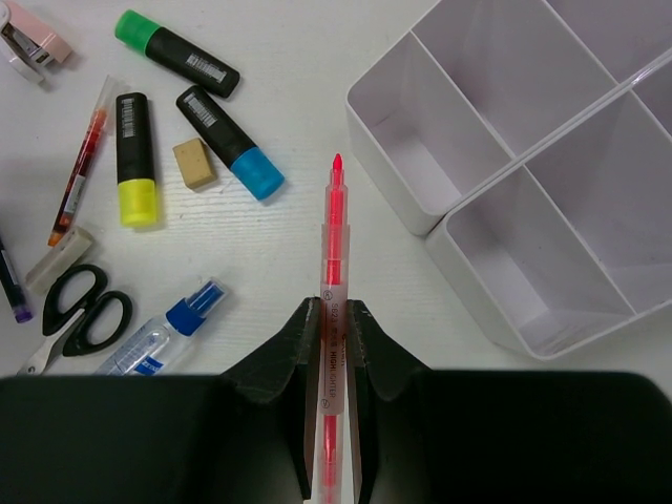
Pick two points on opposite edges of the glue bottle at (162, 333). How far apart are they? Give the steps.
Real size ~ 3.1 cm
Edge pixels: (150, 319), (181, 353)
Apparent size = sqrt((181 - 150)**2 + (353 - 319)**2) = 46 px
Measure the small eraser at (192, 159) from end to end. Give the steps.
Real size ~ 3.4 cm
Edge pixels: (185, 143), (203, 184)
Apparent size = sqrt((203 - 185)**2 + (184 - 143)**2) = 45 px
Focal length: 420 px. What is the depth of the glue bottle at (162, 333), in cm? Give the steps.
Distance = focal length * real size / apparent size = 420 * 3.1 / 46 = 28.3 cm
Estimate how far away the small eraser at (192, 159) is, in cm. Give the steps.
Distance = focal length * real size / apparent size = 420 * 3.4 / 45 = 31.7 cm
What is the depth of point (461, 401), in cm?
3.2
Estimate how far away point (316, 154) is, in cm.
31.2
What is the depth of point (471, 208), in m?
0.289
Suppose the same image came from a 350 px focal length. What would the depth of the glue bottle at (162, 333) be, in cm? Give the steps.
Distance = focal length * real size / apparent size = 350 * 3.1 / 46 = 23.6 cm
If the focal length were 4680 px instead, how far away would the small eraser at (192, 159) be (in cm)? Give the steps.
Distance = focal length * real size / apparent size = 4680 * 3.4 / 45 = 353.6 cm
